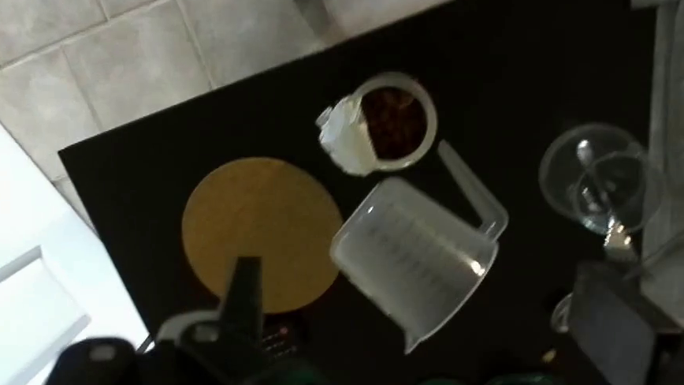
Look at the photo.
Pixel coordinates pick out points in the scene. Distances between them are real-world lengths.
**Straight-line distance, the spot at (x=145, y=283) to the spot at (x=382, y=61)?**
37.1 cm

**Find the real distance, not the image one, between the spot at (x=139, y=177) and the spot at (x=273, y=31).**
78.1 cm

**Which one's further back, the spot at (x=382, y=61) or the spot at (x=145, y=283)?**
the spot at (x=145, y=283)

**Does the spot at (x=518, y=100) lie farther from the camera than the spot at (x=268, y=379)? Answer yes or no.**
yes

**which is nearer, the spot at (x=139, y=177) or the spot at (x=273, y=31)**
the spot at (x=139, y=177)

